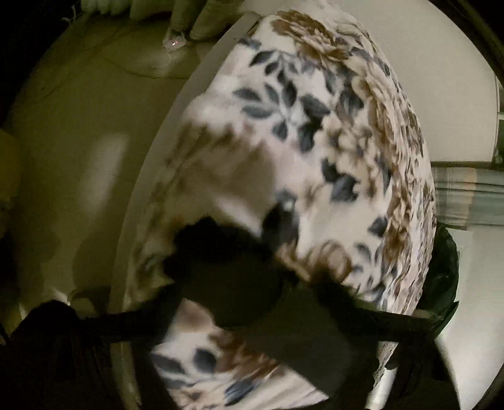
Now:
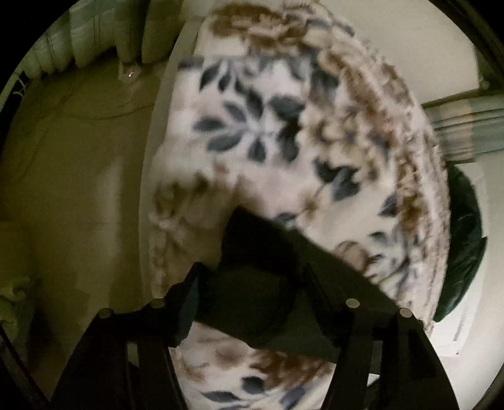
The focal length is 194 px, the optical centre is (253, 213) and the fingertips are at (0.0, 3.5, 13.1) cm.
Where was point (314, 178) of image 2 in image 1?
[319, 173]
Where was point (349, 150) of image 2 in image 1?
[356, 163]
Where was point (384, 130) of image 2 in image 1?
[391, 161]
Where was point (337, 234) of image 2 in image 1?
[326, 231]
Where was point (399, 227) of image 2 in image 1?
[382, 252]
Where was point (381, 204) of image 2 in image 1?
[372, 220]
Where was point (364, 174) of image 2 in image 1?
[363, 187]
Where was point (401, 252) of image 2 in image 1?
[378, 275]
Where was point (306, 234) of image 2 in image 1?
[300, 220]
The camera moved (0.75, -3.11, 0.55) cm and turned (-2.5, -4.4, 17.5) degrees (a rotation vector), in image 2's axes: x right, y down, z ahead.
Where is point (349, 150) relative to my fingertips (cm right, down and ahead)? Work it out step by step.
Same point in image 1: (356, 163)
Lens distortion: too large to triangulate
Depth ~ 15.5 cm
Right of the camera ~ 8.9 cm
Down from the camera ~ -5.8 cm
Offset = (right, down, depth) - fingertips = (8.9, -5.8, 15.5) - (0.0, 3.5, 13.1) = (8.9, -9.3, 2.4) cm
If I closed now, would that point be between the fingertips? no
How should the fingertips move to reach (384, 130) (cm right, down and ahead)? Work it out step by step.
Same point in image 1: (391, 161)
Lens distortion: too large to triangulate
Depth ~ 18.3 cm
Right of the camera ~ 16.4 cm
Down from the camera ~ -10.3 cm
Offset = (right, down, depth) - fingertips = (16.4, -10.3, 18.3) - (0.0, 3.5, 13.1) = (16.4, -13.8, 5.2) cm
If I closed now, would that point be between the fingertips? no
